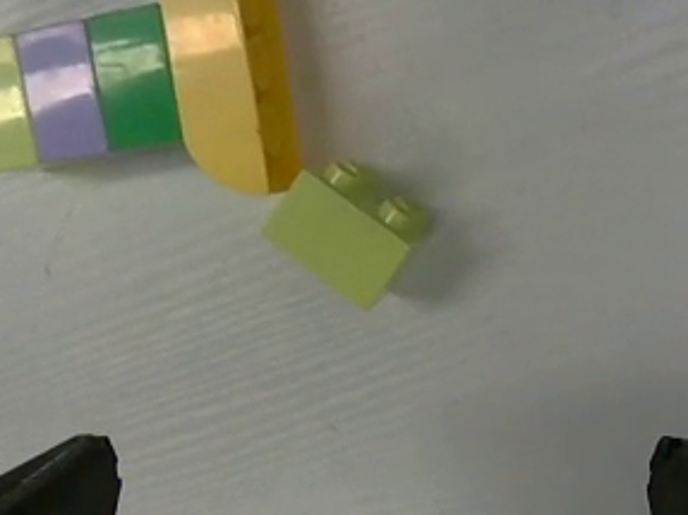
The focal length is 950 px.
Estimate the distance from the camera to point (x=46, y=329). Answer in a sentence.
The camera is 273 mm from point (x=46, y=329).

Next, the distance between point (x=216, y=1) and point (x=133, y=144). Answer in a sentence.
They're about 39 mm apart.

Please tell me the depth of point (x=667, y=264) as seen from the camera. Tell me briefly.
Looks like 232 mm.

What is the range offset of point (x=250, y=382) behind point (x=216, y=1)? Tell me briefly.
Something like 44 mm.

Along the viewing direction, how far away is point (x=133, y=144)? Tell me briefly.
229 mm or so.

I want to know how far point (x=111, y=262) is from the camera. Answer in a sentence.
Its depth is about 266 mm.

